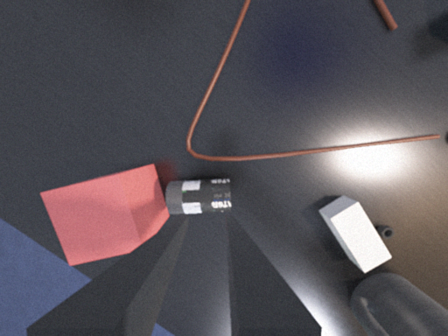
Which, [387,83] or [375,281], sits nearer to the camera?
[387,83]

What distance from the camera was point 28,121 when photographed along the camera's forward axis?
0.18 m

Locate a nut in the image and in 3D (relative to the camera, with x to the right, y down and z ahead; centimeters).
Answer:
(387, 232), at (18.8, 7.5, 19.3)

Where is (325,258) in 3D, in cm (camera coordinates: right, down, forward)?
(12.1, 10.8, 20.1)

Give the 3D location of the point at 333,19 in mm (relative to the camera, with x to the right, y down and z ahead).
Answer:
(106, -144, 164)

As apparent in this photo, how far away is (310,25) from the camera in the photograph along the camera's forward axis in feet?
0.54

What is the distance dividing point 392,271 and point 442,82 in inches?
8.41

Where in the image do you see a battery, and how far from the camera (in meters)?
[199, 196], 0.157 meters

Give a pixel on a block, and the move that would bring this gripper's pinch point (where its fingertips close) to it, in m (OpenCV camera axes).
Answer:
(355, 232), offset (0.149, 0.024, 0.031)

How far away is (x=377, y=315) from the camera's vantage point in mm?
176

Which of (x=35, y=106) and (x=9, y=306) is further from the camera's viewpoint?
(x=9, y=306)

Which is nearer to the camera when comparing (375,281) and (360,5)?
(360,5)

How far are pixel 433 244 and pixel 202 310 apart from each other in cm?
28.8

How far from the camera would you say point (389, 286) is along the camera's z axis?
186 mm

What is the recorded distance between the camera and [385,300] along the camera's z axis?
17.7cm

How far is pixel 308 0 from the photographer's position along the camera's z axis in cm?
16.2

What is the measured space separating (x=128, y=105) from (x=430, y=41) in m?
0.31

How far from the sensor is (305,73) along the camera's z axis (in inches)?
6.75

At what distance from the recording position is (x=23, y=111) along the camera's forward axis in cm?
17.9

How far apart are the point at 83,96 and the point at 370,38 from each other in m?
0.30
